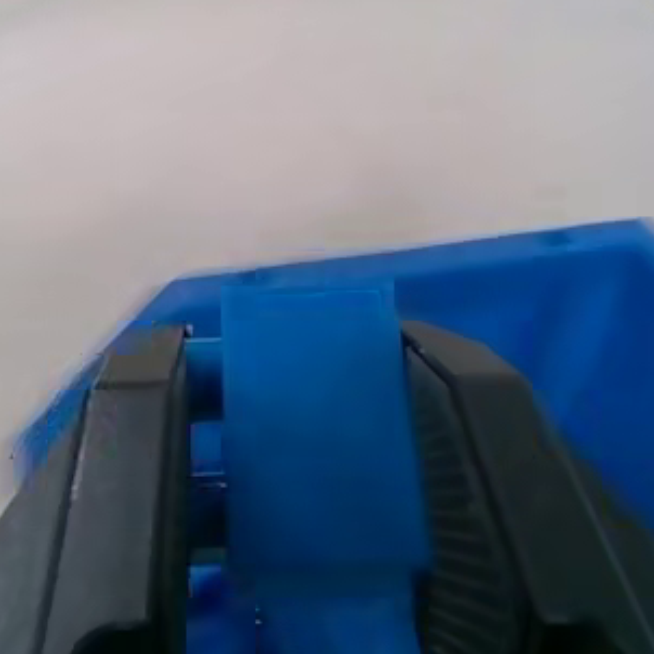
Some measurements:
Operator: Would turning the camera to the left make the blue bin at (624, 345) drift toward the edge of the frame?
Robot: yes
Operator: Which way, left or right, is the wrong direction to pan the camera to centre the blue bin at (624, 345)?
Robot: left
